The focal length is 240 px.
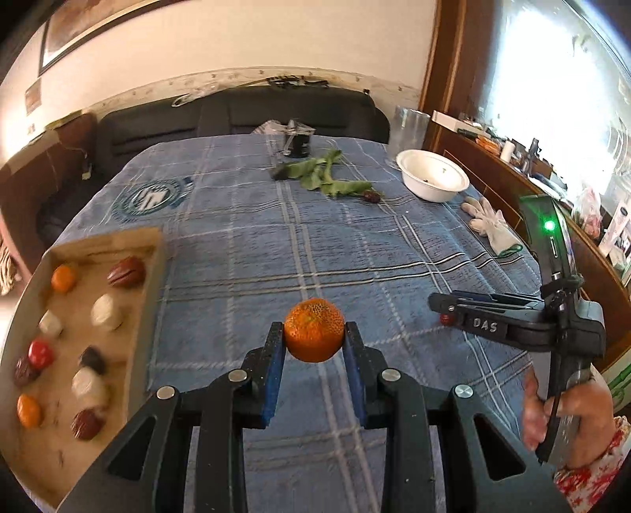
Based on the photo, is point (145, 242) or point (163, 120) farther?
point (163, 120)

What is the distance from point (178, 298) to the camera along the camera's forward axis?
209 mm

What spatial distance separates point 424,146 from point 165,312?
141.0cm

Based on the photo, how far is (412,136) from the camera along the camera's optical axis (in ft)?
1.512

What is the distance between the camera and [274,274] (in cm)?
24.6

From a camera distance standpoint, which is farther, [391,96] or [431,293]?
[391,96]

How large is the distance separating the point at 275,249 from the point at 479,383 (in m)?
0.256

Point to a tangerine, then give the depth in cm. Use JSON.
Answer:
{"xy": [314, 330], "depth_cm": 10.6}

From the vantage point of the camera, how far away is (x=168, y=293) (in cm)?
21.1

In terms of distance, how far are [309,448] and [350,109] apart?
4.627 ft

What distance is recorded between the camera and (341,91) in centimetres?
110.0

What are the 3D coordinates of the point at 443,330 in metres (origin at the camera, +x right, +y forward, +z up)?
(0.130, 0.214, -0.065)

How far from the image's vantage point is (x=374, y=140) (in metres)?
1.197

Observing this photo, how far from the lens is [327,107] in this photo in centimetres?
110.9

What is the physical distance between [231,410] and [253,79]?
1.586 meters

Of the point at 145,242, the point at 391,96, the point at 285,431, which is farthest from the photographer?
the point at 391,96

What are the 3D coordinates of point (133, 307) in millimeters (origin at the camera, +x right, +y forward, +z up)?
(-177, 186, -41)

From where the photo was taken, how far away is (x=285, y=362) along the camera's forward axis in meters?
0.181
